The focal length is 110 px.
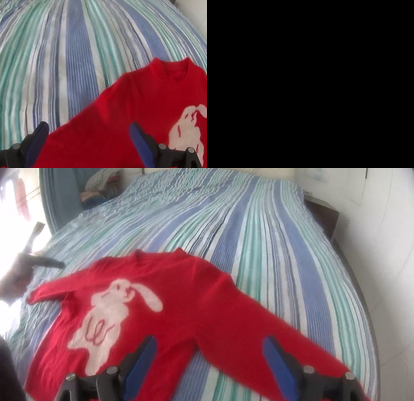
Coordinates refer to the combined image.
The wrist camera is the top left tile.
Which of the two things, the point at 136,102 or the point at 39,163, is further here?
the point at 136,102

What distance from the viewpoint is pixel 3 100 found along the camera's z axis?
146 millimetres

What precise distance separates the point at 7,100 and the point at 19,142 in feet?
0.266

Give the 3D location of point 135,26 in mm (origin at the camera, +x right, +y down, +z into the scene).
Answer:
(95, -165, 287)

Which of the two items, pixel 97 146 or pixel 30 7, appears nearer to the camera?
pixel 97 146

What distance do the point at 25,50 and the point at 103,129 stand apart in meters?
0.231

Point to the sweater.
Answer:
[154, 110]

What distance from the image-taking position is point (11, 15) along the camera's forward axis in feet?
0.940

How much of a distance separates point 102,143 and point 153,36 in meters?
0.292

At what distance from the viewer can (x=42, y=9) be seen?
0.992 feet

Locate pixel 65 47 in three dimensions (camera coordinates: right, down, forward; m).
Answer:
(-0.078, -0.078, 0.219)

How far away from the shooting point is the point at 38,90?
0.169 metres

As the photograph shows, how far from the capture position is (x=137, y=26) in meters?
0.288

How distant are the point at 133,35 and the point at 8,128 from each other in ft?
1.110

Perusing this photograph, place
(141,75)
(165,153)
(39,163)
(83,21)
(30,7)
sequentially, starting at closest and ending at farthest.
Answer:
(165,153)
(39,163)
(141,75)
(83,21)
(30,7)

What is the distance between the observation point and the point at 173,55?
0.836 ft

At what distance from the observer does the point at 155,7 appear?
17.22 inches

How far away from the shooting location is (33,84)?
173 mm
